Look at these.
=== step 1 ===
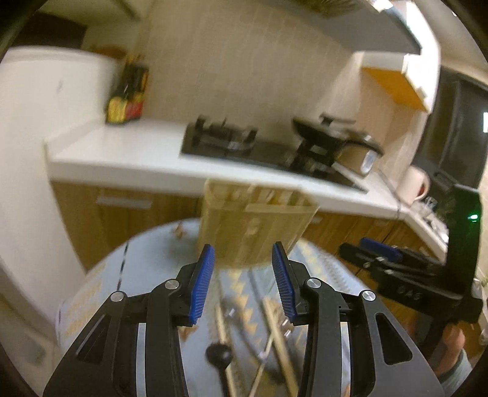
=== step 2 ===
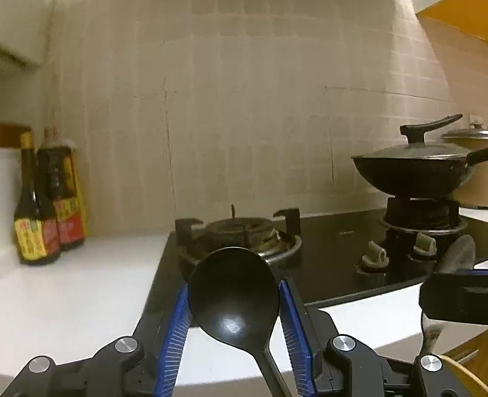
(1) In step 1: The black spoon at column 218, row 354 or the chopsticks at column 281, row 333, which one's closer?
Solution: The black spoon
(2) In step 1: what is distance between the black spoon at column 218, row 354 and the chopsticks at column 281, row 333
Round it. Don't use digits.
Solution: Eleven centimetres
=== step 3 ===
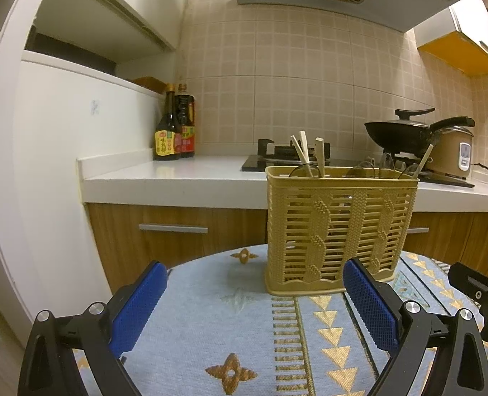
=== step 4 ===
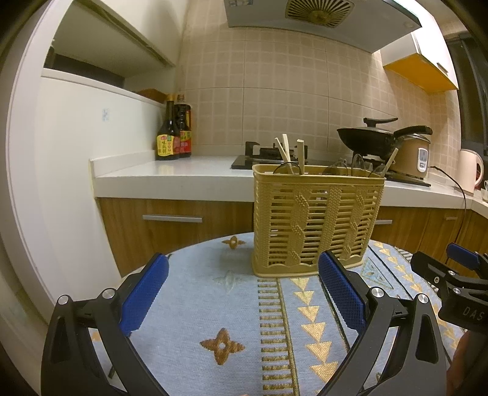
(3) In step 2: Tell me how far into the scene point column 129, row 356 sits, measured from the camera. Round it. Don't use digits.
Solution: Seven centimetres
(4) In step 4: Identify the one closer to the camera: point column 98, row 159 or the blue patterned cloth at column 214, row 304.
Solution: The blue patterned cloth at column 214, row 304
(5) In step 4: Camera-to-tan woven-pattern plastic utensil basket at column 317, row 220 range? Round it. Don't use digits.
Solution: Twenty-two centimetres
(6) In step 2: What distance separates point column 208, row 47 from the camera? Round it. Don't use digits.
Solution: Seventy-four centimetres
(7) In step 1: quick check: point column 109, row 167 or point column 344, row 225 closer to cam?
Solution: Point column 109, row 167
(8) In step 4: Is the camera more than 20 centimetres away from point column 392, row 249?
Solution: Yes
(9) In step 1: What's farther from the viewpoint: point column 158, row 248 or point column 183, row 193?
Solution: Point column 183, row 193
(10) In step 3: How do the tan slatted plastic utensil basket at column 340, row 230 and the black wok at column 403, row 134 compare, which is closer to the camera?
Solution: The tan slatted plastic utensil basket
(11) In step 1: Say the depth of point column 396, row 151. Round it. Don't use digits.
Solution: One hundred eight centimetres
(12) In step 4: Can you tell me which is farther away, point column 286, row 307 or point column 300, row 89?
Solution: Point column 300, row 89
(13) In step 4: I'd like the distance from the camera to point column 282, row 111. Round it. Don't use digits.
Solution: Eighty-five centimetres
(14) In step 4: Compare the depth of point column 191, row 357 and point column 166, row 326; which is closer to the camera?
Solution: Point column 191, row 357
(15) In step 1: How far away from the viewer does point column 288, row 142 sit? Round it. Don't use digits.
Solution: One hundred two centimetres
